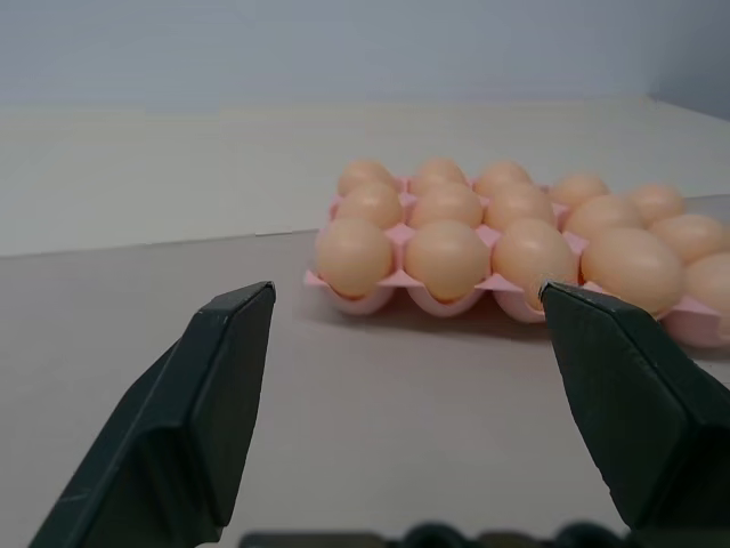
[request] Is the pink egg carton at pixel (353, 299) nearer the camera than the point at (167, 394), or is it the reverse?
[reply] Of the two, the pink egg carton at pixel (353, 299) and the point at (167, 394), the one nearest the camera is the point at (167, 394).
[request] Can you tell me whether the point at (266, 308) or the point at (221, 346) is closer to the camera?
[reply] Looking at the point at (266, 308) and the point at (221, 346), the camera sits closer to the point at (221, 346).
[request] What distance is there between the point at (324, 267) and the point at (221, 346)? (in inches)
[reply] The distance of the point at (324, 267) from the point at (221, 346) is about 5.9 inches.
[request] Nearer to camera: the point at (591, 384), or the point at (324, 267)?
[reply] The nearer to the camera, of the point at (591, 384) and the point at (324, 267), is the point at (591, 384).
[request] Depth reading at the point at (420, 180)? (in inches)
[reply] The camera sees the point at (420, 180) at a depth of 11.8 inches.
